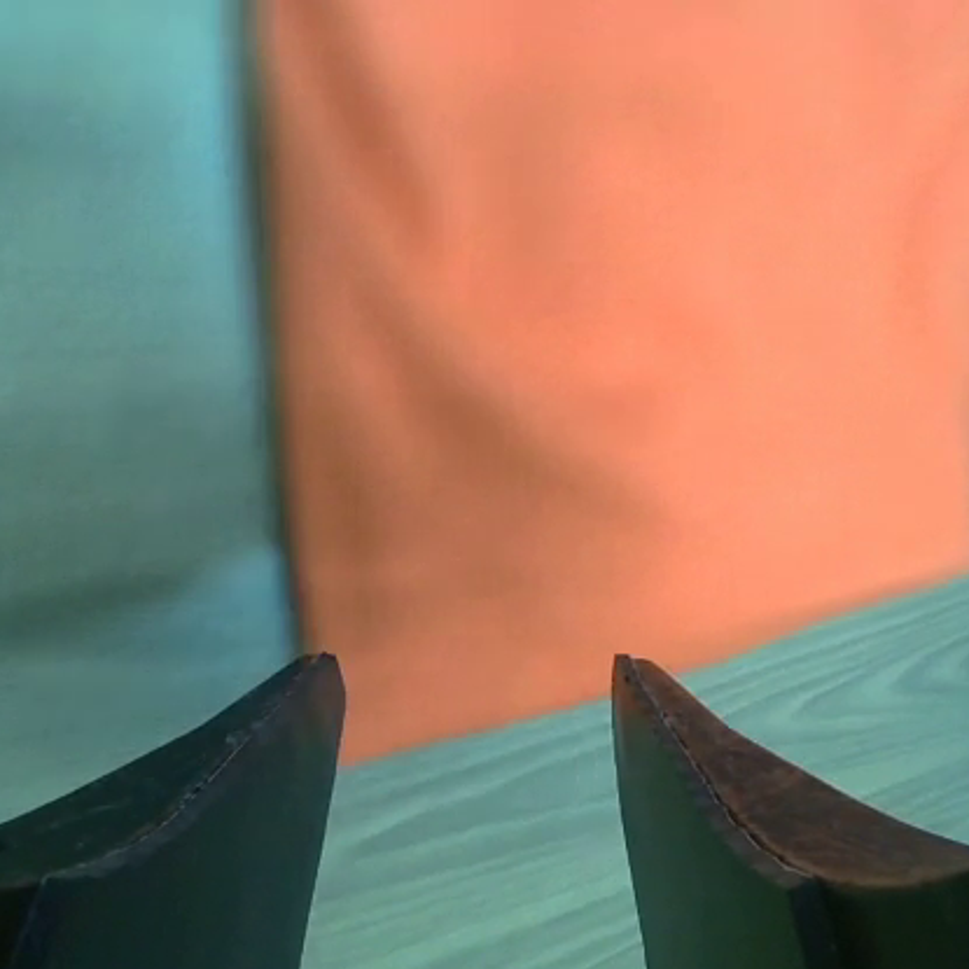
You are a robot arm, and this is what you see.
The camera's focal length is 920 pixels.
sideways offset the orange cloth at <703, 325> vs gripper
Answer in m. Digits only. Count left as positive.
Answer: -0.048
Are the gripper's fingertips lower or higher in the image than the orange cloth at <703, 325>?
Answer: lower
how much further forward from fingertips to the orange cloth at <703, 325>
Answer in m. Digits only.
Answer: 0.086
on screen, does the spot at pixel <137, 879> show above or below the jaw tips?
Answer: below
